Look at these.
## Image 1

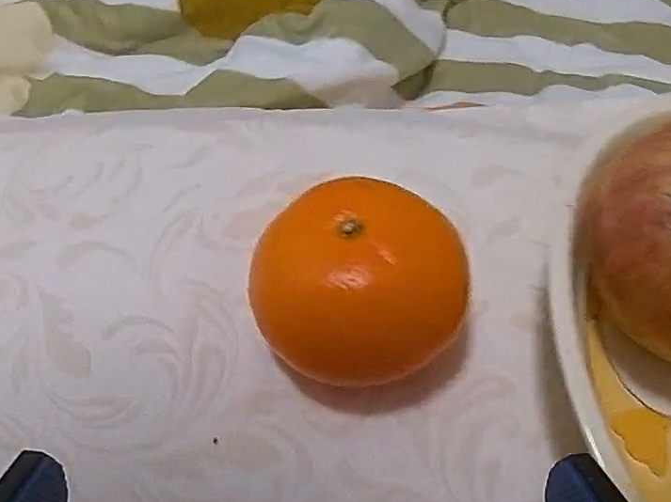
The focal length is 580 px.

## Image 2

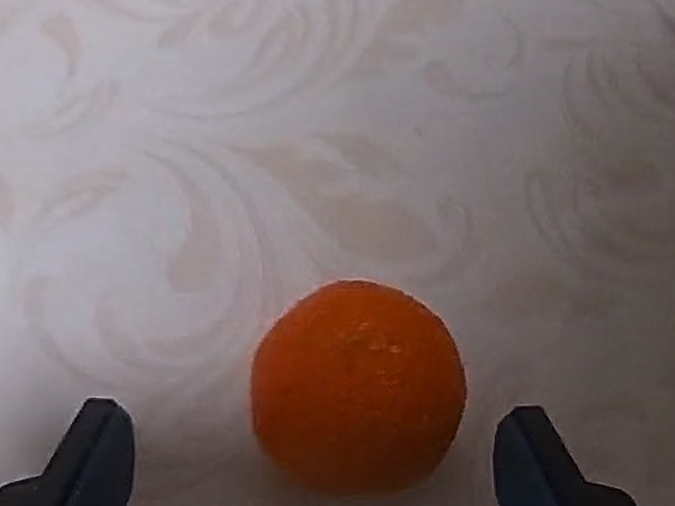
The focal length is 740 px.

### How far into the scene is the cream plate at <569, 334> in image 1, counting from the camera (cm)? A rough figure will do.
About 13 cm

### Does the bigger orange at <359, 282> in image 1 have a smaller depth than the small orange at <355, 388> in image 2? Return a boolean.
False

